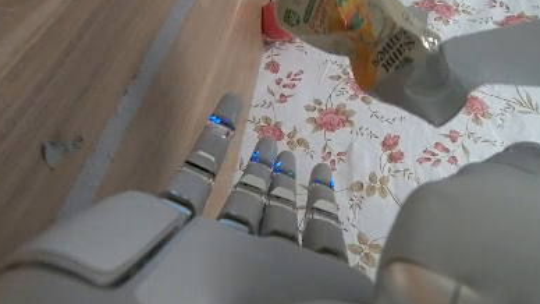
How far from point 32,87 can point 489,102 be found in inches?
26.61

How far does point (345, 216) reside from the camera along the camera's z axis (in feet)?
1.549

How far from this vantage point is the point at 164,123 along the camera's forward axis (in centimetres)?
30.0

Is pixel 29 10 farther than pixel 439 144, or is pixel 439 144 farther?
pixel 439 144

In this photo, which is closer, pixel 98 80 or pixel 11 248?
pixel 11 248

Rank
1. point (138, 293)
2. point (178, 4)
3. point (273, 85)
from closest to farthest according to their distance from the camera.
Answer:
point (138, 293), point (178, 4), point (273, 85)

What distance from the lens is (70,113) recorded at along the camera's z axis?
192mm

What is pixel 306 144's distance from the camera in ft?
1.844

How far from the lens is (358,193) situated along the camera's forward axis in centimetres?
49.3

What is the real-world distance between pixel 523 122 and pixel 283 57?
0.495 meters

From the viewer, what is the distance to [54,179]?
182 millimetres

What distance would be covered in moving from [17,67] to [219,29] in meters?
0.305

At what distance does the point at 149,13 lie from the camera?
27.0 centimetres

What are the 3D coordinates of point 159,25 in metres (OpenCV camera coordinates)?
(-0.094, -0.100, 0.285)

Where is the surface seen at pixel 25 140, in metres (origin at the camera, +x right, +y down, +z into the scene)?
(-0.119, -0.005, 0.165)

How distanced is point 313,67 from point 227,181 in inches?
13.02

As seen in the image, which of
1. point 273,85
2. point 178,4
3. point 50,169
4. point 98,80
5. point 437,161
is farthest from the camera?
point 273,85

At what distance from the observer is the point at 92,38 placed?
8.21 inches

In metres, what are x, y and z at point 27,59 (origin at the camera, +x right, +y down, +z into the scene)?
(-0.117, -0.041, 0.166)

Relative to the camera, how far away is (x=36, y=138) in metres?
0.171

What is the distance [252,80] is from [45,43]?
481 mm

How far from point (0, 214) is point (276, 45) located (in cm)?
66.6

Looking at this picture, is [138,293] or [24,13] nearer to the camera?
[138,293]
